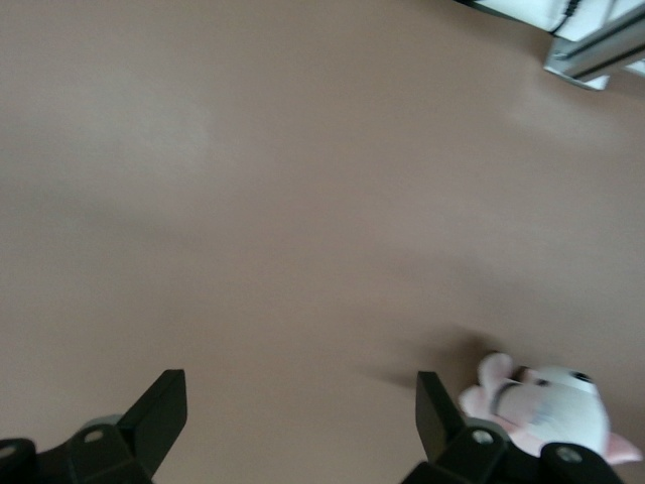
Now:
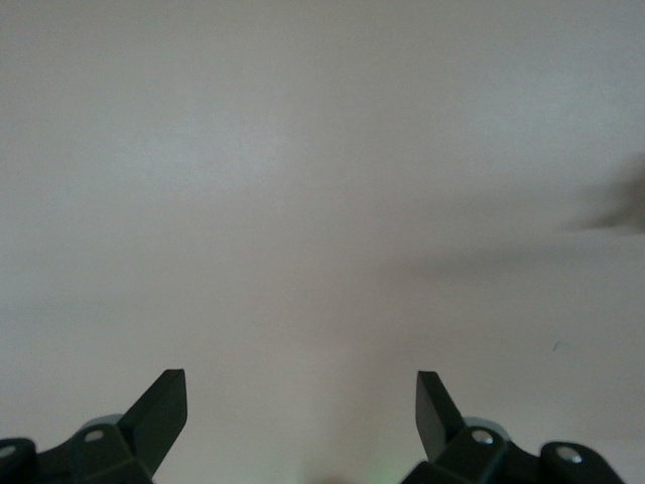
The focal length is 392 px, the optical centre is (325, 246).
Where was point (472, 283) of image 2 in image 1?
[247, 391]
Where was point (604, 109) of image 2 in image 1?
[439, 268]
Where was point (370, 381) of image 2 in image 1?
hidden
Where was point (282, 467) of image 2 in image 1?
out of view
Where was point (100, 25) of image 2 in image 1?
out of view
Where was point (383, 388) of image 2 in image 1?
hidden
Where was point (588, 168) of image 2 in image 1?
[404, 320]
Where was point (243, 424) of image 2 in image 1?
out of view
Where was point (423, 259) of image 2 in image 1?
[205, 345]
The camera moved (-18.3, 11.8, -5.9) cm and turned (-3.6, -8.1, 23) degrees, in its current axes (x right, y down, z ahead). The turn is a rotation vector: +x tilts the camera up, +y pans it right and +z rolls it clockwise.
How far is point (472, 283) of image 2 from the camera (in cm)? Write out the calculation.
Same point in image 1: (247, 391)
Lens distortion: small
Corrected for the turn = (247, 391) rotated by (3.6, 8.1, -23) degrees = (359, 371)
Shift in x = 359 - 472 = -113 px
Pixels from centre = 359 - 325 = 34 px
Depth = (focal length * move right - pixels from centre * move ahead) / shift = (392 * (-18.3) - 34 * (-5.9)) / (-113) = (-7173.6 - (-200.6)) / (-113) = -6973 / (-113) = 61.7 cm
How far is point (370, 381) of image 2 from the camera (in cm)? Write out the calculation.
Same point in image 1: hidden, so can't triangulate
Depth ~ 65.3 cm
